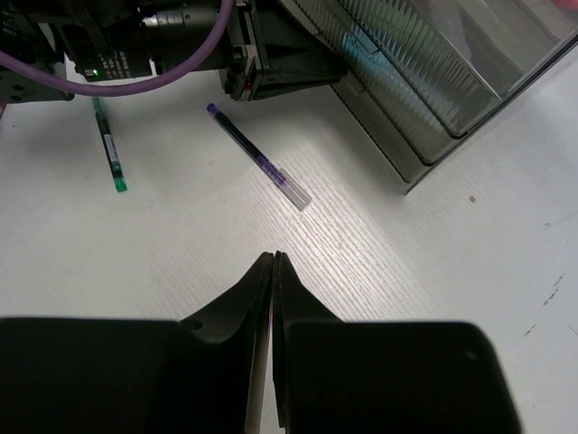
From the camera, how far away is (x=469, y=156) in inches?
13.71

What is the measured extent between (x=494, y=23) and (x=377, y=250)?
0.633 feet

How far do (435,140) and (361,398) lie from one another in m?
0.257

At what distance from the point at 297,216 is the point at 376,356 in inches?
11.97

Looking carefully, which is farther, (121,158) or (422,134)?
(121,158)

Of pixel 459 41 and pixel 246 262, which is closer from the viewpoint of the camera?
pixel 459 41

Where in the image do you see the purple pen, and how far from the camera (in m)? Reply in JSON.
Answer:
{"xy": [257, 155], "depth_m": 0.344}

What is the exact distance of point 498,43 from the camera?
0.644ft

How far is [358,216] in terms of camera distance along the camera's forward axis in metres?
0.336

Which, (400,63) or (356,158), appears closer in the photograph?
(400,63)

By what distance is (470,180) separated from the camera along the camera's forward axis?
343 mm

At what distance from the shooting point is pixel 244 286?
0.106 m

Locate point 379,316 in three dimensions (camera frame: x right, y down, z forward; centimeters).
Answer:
(8.1, 8.4, 31.6)

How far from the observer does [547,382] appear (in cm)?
30.4

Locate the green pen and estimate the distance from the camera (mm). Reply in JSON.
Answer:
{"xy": [108, 145], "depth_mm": 345}

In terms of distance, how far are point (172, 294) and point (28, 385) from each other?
0.307 metres

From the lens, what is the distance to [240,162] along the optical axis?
1.140 ft

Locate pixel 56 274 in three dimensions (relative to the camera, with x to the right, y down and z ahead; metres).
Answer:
(-0.217, 0.048, 0.326)

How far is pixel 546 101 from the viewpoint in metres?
0.361
